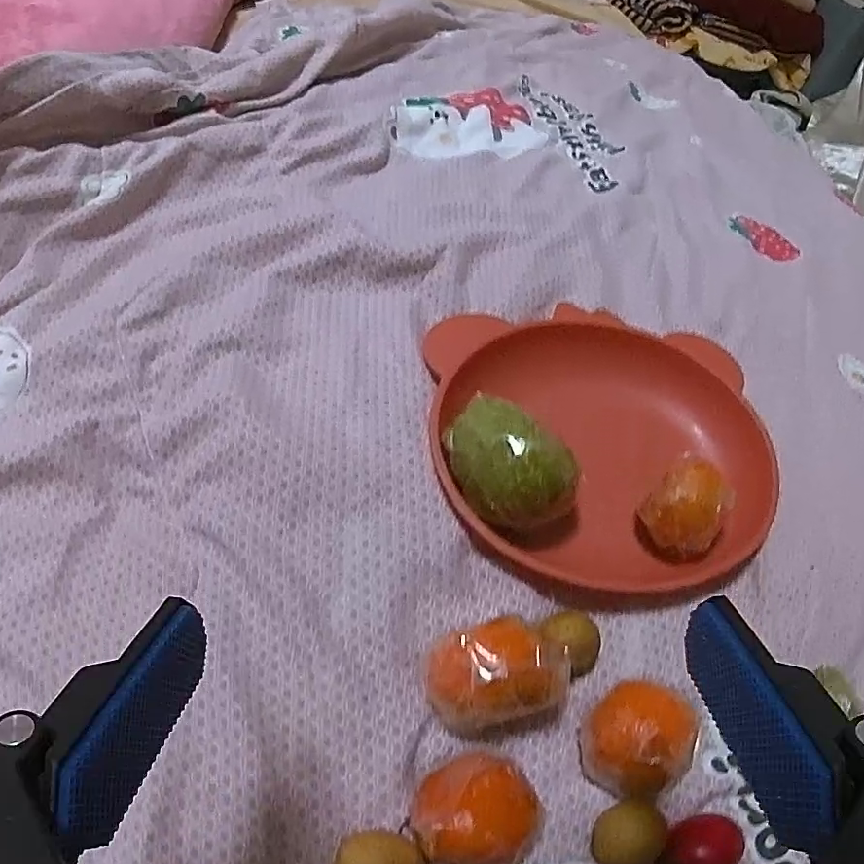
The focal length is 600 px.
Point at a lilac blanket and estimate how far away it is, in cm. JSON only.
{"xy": [126, 364], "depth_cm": 23.5}
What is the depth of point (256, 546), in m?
0.204
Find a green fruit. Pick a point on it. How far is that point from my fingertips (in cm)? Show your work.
Where the fingertips would meet: pixel (441, 600), depth ~ 13.1 cm
Green fruit: pixel (516, 469), depth ~ 21.3 cm
Forward = object depth - fingertip depth = 21.3 - 13.1 = 8.2 cm
Right of the fingertips ~ 2.7 cm
Down from the fingertips ~ -2.6 cm
Total distance = sqrt(forward**2 + right**2 + down**2) = sqrt(8.2**2 + 2.7**2 + (-2.6)**2) = 9.0 cm
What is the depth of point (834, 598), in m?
0.221
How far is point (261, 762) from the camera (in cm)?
15.7
